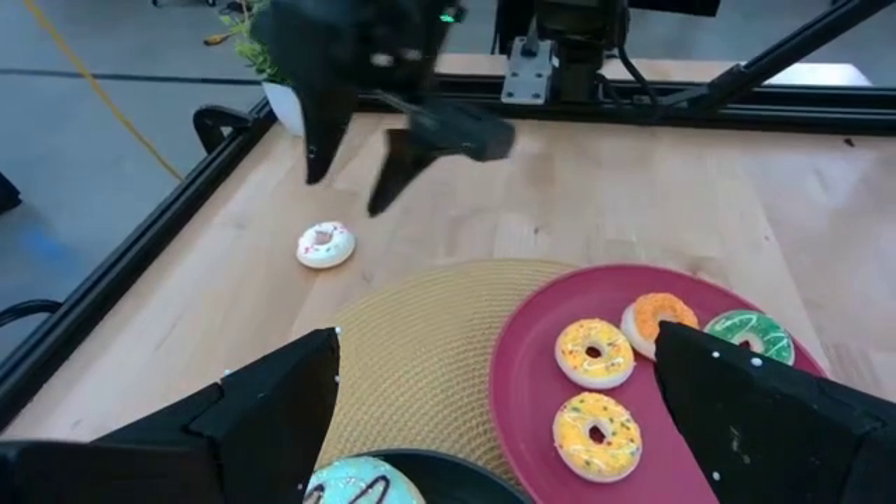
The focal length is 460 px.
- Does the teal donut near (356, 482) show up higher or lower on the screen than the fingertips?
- In the photo, the teal donut near (356, 482) appears lower than the fingertips.
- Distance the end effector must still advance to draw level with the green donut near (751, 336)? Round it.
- Approximately 15 centimetres.
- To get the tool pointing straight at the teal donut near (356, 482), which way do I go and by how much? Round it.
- Adjust 6 centimetres left and 12 centimetres down.
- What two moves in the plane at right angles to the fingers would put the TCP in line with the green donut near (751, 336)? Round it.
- That's 18 centimetres right and 9 centimetres down.
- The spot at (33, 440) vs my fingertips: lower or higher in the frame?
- The spot at (33, 440) is lower in the frame.
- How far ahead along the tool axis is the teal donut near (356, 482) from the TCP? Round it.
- The teal donut near (356, 482) is 7 centimetres ahead.
